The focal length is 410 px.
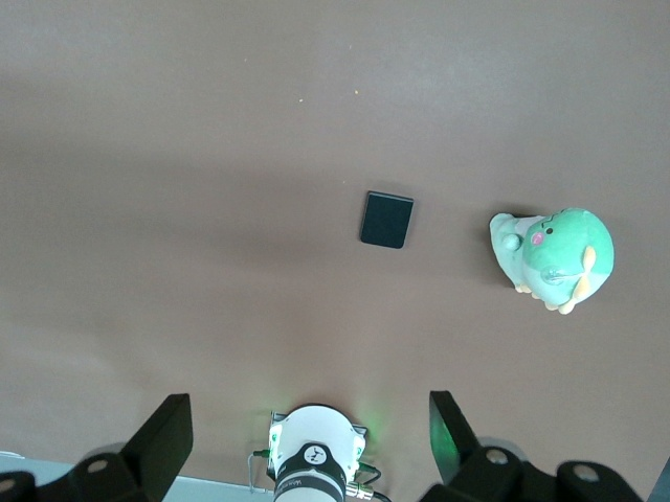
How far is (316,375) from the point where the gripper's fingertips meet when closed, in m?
0.620

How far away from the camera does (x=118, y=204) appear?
0.672 metres

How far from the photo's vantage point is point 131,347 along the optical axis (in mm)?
762

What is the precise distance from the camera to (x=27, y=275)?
0.725 meters

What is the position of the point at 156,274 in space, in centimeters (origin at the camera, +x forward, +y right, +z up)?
(71.0, -31.8, -3.9)

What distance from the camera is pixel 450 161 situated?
0.621 meters

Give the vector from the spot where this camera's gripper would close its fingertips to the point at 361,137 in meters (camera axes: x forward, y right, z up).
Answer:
(0.454, 0.048, 0.235)

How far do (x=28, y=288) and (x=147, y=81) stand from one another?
0.445 meters

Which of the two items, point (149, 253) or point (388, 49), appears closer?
point (388, 49)

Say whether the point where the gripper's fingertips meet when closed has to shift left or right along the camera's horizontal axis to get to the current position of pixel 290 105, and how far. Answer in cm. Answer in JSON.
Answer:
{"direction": "left", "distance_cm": 6.0}

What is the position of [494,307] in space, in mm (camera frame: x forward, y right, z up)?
(694, 270, -95)

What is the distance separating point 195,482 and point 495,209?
2.697ft

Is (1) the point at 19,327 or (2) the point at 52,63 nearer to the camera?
(2) the point at 52,63

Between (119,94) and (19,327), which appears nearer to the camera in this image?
(119,94)

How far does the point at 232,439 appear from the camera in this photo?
0.820 metres

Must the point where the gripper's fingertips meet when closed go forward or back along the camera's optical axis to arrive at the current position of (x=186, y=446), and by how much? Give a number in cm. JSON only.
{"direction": "back", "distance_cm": 2.0}

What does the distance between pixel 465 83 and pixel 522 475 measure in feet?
1.930

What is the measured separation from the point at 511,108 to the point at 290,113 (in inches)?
12.88

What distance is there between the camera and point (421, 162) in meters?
0.624

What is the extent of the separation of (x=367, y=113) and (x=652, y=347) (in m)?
0.637

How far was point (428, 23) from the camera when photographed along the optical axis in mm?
562

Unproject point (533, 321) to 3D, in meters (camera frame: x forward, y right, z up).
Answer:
(0.699, 0.340, -0.120)

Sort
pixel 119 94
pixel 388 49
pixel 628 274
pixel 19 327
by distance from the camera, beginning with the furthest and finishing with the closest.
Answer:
pixel 19 327, pixel 628 274, pixel 119 94, pixel 388 49

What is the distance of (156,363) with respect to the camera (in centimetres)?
77.0

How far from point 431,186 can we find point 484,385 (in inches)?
15.19

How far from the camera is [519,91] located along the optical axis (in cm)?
58.4

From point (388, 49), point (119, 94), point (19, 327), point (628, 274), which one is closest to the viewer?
point (388, 49)
